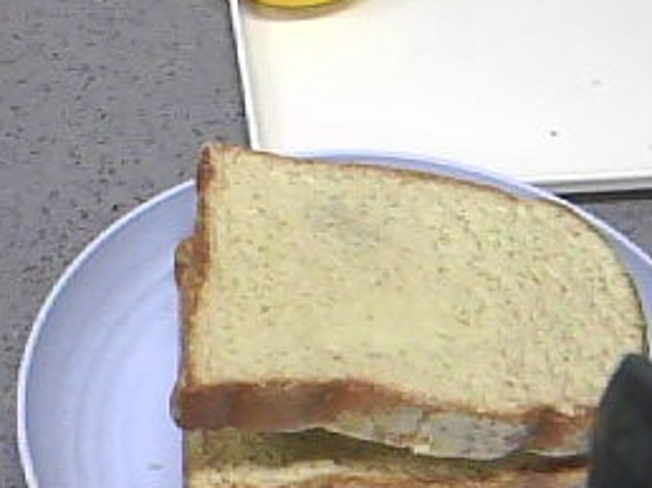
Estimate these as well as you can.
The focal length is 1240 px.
Q: I'm wondering whether the thick bread @ (x=420, y=312) is less wide than 10 inches. True or false?
A: True.
Q: Depth of the thick bread @ (x=420, y=312) from the viewer? Give it in inches.
A: 14.6 inches.
